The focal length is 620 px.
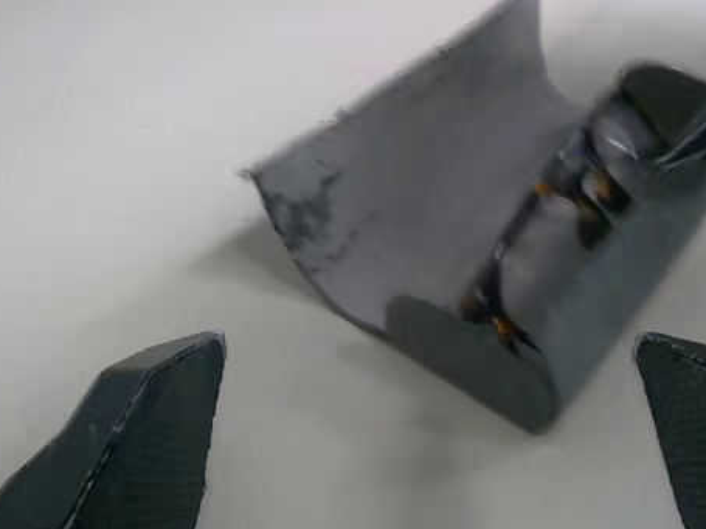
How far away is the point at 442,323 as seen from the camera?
0.541 ft

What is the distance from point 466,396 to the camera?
17.0 cm

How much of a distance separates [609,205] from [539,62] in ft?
0.322

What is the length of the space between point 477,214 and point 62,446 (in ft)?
0.588

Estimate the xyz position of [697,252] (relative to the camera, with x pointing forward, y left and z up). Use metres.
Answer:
(0.201, -0.115, 0.004)

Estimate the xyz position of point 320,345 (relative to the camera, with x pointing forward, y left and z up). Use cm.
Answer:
(18.8, 1.0, -2.5)

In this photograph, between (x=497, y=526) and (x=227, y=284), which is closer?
(x=497, y=526)

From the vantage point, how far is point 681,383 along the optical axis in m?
0.086

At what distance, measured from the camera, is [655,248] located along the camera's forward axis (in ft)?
0.582

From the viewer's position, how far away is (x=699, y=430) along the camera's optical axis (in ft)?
0.266

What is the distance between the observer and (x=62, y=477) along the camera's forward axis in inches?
2.42

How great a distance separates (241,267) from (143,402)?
0.144 meters

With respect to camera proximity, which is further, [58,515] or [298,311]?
[298,311]

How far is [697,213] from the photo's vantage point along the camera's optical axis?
0.630 feet

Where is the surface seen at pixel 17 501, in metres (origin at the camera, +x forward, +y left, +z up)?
(0.059, 0.033, -0.023)

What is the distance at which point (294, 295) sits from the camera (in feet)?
0.668

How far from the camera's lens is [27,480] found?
0.062 meters

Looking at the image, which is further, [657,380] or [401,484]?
[401,484]

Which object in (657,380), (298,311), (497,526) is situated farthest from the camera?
(298,311)

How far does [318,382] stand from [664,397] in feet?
0.346

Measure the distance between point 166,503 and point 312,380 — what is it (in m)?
0.105

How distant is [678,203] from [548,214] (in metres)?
0.042

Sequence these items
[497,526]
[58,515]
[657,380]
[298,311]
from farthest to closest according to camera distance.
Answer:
[298,311] → [497,526] → [657,380] → [58,515]
